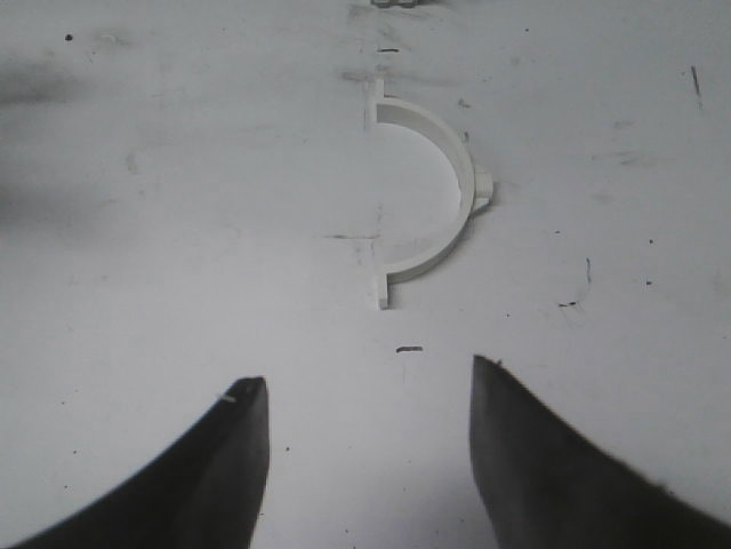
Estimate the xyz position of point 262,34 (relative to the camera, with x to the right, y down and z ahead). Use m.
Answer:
(-0.073, -0.164, 0.410)

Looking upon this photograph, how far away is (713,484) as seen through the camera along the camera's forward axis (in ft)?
0.98

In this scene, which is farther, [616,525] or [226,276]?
[226,276]

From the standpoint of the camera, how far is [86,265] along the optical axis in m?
0.35

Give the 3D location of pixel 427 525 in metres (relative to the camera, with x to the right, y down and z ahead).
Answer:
(0.034, 0.138, 0.297)

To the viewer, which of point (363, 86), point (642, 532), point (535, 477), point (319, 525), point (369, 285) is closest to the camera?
point (642, 532)

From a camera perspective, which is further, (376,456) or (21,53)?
(21,53)

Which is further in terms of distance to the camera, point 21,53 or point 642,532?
point 21,53

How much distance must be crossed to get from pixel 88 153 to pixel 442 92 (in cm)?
24.3

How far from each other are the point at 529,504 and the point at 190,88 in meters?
0.38

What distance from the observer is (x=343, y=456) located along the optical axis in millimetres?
309

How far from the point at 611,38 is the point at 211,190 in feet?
0.97

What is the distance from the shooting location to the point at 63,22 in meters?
0.42

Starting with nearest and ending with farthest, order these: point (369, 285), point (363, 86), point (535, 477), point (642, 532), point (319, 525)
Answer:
point (642, 532), point (535, 477), point (319, 525), point (369, 285), point (363, 86)

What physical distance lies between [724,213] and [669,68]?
11.1 centimetres

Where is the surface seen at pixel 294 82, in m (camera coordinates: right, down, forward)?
(-0.048, -0.125, 0.395)

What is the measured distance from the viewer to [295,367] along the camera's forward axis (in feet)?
1.07

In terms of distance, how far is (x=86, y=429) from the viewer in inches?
12.52

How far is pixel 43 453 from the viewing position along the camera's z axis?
0.31 metres

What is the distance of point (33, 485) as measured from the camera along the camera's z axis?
0.31 metres

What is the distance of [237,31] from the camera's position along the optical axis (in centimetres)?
41.2

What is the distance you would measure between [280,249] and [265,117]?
0.10 meters

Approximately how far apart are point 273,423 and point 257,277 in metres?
0.09
